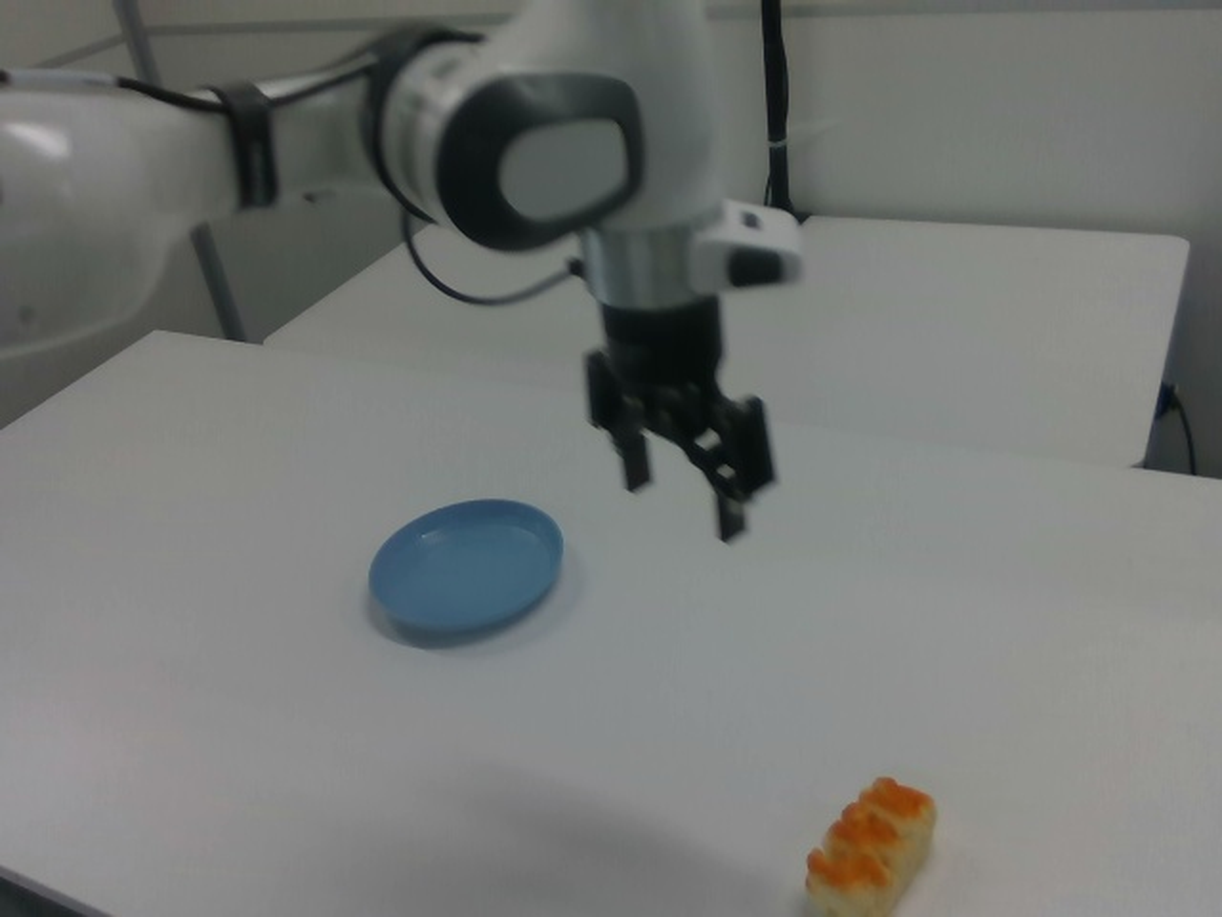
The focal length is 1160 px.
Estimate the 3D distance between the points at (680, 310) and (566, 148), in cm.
14.3
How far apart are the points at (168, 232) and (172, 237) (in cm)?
0.9
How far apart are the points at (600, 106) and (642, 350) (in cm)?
15.8
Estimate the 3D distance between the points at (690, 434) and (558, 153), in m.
0.215
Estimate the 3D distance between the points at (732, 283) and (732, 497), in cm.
14.0
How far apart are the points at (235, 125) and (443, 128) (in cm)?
12.2
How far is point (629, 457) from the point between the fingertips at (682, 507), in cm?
5.1
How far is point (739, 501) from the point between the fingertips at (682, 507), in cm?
6.1
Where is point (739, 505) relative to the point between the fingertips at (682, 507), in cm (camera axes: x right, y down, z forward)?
3.3, -0.3, -5.2
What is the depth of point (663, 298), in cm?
66.0
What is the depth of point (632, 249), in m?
0.646
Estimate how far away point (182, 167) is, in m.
0.573
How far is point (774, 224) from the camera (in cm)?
67.2
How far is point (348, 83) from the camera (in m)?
0.641
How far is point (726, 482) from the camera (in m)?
0.722
